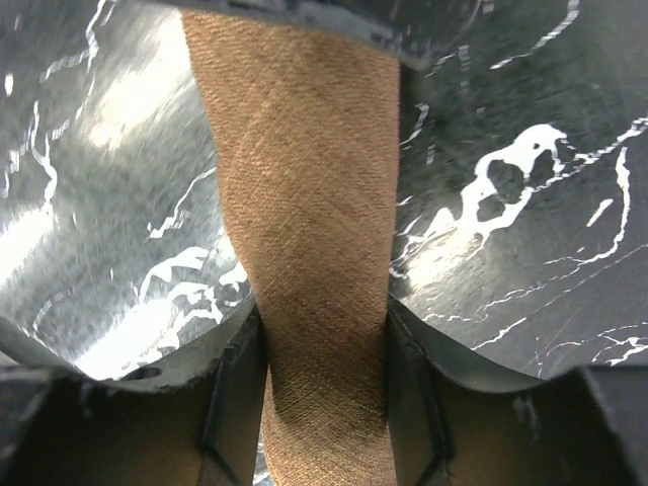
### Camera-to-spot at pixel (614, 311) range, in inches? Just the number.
6.0

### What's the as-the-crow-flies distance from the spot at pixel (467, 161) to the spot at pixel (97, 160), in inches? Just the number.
4.8

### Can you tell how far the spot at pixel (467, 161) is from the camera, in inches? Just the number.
5.1

